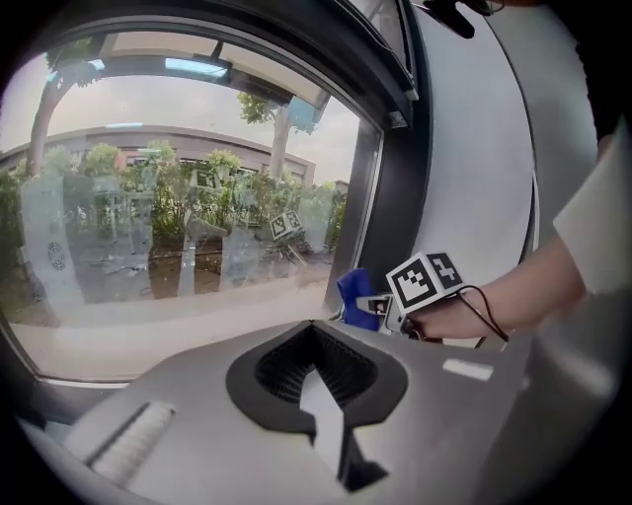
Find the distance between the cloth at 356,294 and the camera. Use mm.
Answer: 316
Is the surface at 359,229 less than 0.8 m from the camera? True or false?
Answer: True.
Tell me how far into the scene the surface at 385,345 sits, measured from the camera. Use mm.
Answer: 67
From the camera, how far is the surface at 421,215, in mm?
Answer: 302
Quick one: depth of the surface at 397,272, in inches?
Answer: 7.9
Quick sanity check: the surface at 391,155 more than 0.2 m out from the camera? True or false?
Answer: True.
